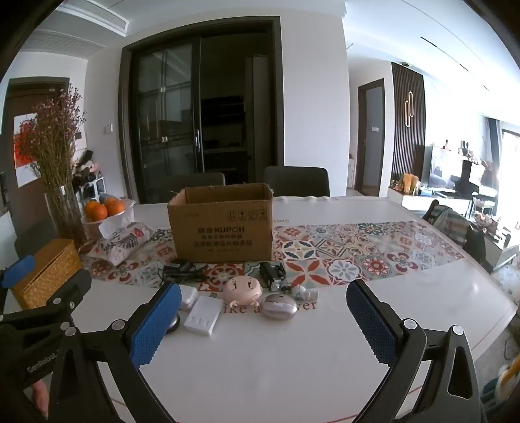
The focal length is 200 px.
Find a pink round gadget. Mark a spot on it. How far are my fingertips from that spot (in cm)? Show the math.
Where the fingertips would meet: pixel (264, 279), depth ≈ 12.9 cm
Pink round gadget: pixel (242, 288), depth ≈ 34.0 cm
Ahead = object depth − fingertip depth = 34.0 − 12.9 = 21.1 cm
Right of the fingertips ≈ -3.7 cm
Down from the fingertips ≈ 7.7 cm
Distance = √(ahead² + right² + down²) = √(21.1² + (-3.7)² + 7.7²) = 22.8 cm
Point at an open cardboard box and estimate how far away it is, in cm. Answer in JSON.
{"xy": [223, 224], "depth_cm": 41.9}
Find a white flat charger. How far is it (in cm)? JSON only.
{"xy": [202, 315], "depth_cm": 30.4}
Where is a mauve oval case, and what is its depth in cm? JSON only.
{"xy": [279, 305], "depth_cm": 31.1}
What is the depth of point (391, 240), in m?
0.529
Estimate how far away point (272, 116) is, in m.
1.617
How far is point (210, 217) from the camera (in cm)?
41.0
